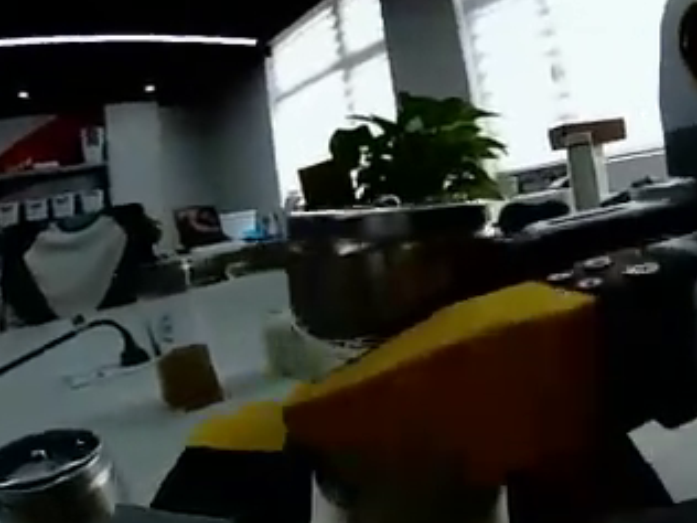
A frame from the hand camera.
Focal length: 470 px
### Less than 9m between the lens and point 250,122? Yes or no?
Yes

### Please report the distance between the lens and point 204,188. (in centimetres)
Approximately 528.3cm

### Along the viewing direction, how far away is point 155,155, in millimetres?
Approximately 4943mm

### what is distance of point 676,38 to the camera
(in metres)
Approximately 0.099m

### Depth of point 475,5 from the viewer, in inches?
Approximately 95.9in

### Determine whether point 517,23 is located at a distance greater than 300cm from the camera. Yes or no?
No

